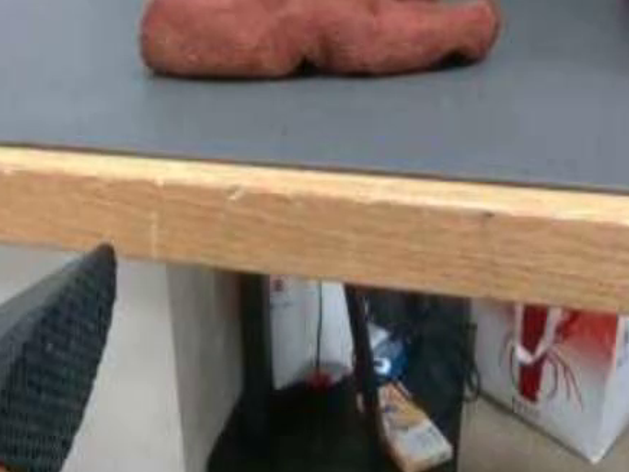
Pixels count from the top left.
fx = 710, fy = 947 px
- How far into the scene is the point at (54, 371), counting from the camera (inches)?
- ~4.2 in.
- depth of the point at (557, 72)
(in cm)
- ~30.2 cm.
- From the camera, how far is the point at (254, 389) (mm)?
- ~1215 mm.
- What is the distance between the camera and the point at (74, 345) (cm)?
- ~11.2 cm.
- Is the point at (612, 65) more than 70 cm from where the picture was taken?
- No.
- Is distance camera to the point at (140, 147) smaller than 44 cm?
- Yes.
